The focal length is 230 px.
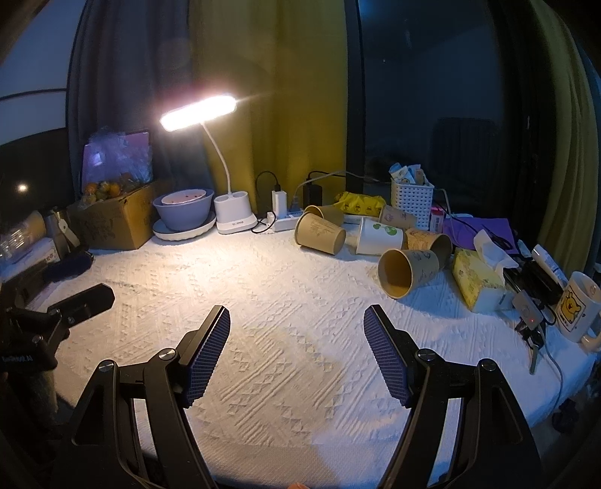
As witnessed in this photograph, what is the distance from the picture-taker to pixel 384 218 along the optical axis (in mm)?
473

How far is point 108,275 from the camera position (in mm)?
362

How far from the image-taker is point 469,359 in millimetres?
194

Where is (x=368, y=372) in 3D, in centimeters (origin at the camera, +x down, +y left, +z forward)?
(13.4, -7.6, 21.3)

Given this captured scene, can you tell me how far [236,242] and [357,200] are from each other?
305mm

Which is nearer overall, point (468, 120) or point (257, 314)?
point (257, 314)

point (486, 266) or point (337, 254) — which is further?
point (337, 254)

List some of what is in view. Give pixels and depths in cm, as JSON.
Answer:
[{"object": "lit desk lamp", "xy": [233, 217], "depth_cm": 57.6}, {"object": "cardboard box", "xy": [117, 221], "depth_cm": 42.0}, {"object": "plate", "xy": [184, 235], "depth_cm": 49.4}, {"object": "white cup", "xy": [379, 236], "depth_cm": 39.6}, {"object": "power strip", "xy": [286, 221], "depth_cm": 54.7}]

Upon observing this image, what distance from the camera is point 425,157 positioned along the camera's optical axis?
642 mm

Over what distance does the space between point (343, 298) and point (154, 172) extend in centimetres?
60.8

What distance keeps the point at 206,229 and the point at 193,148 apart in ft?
0.737

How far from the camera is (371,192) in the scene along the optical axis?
622 millimetres

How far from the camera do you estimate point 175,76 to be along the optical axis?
0.415 metres

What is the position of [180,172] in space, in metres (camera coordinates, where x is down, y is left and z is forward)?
(-0.212, 0.336, 0.584)

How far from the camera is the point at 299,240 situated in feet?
1.483

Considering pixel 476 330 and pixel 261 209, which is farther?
pixel 261 209

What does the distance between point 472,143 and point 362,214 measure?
24.93 inches

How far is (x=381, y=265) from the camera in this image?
0.341 m
